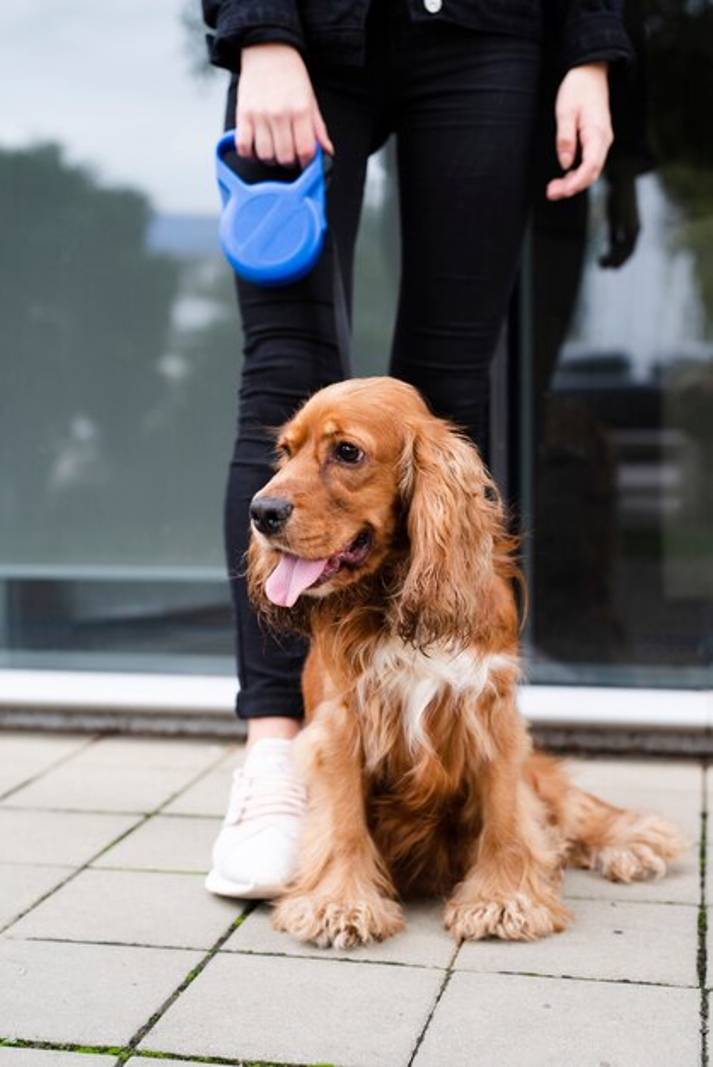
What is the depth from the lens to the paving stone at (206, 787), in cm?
322.7
